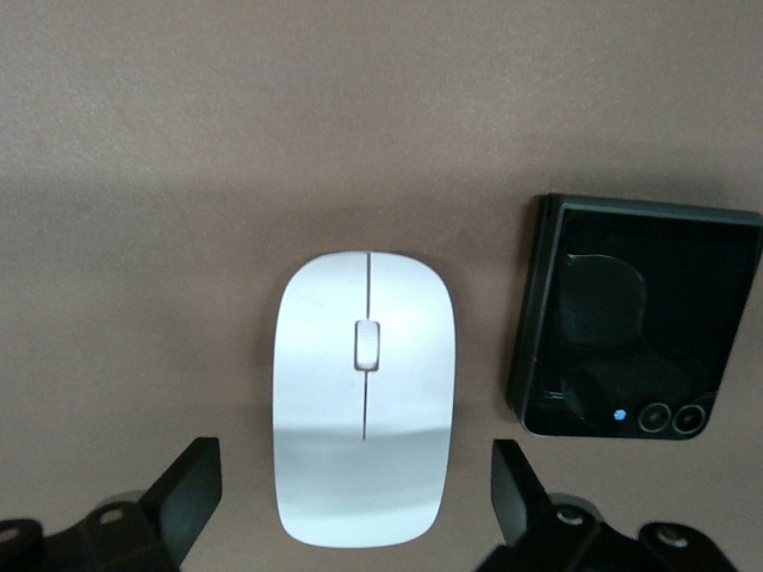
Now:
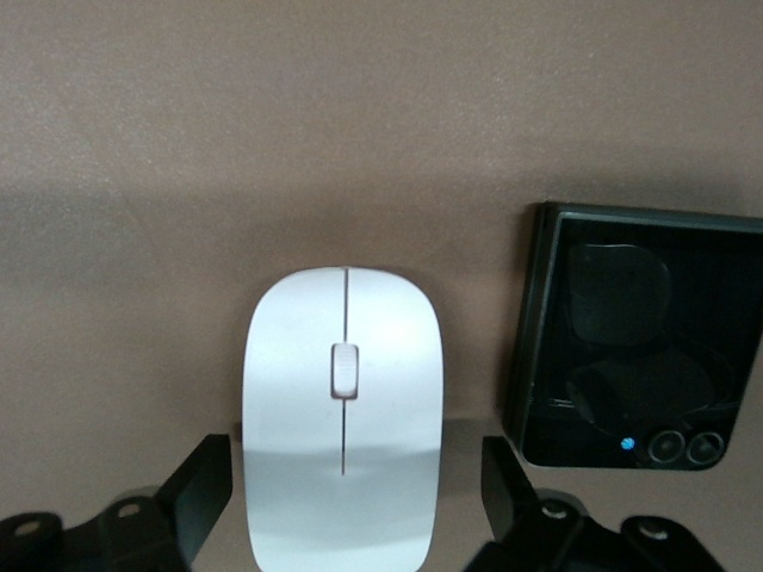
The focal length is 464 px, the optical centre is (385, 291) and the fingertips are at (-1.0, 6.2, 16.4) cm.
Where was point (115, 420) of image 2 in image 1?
[149, 391]
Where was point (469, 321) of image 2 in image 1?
[477, 303]
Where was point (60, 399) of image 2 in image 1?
[99, 372]
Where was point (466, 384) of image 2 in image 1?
[474, 360]
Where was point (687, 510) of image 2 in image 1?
[672, 477]
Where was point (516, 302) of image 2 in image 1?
[520, 286]
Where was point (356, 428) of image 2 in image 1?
[376, 397]
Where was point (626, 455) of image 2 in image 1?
[618, 426]
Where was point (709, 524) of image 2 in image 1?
[692, 490]
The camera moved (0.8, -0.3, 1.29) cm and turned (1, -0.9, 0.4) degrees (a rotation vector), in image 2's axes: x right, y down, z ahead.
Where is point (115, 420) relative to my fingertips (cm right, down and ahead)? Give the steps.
Same point in image 1: (149, 391)
Lens distortion: small
Corrected for the turn = (149, 391) rotated by (-1, 0.9, -0.4) degrees = (158, 400)
Shift in x = 158 − 115 = 43 px
Pixels from centre = 158 − 385 = -227 px
Depth = (focal length × move right − pixels from centre × move ahead) ÷ shift = (464 × 0.8 − (-227) × 1.29) ÷ 43 = (371.2 − (-292.83)) ÷ 43 = 664.03 ÷ 43 = 15.4 cm
Right of the camera = (x − centre x) × depth ÷ focal length = (115 − 385) × 15.4 ÷ 464 = -9.0 cm
Down from the camera = (y − centre y) × depth ÷ focal length = (420 − 291) × 15.4 ÷ 464 = 4.3 cm
From the fingertips = (right, down, depth) − fingertips = (-9.0, 4.3, 15.4) − (-1.0, 6.2, 16.4) = (-8.0, -1.9, -1.0) cm
Would closing now pinch that exact spot? no
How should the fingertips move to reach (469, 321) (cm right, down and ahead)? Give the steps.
Same point in image 1: (477, 303)
Lens distortion: small
Corrected for the turn = (477, 303) rotated by (-1, 0.9, -0.4) degrees = (485, 310)
Shift in x = 485 − 469 = 16 px
Pixels from centre = 485 − 385 = 100 px
Depth = (focal length × move right − pixels from centre × move ahead) ÷ shift = (464 × 0.8 − 100 × 1.29) ÷ 16 = (371.2 − 129) ÷ 16 = 242.2 ÷ 16 = 15.1 cm
Right of the camera = (x − centre x) × depth ÷ focal length = (469 − 385) × 15.1 ÷ 464 = 2.7 cm
Down from the camera = (y − centre y) × depth ÷ focal length = (321 − 291) × 15.1 ÷ 464 = 1.0 cm
From the fingertips = (right, down, depth) − fingertips = (2.7, 1.0, 15.1) − (-1.0, 6.2, 16.4) = (3.7, -5.2, -1.3) cm
Would closing now pinch that exact spot? no
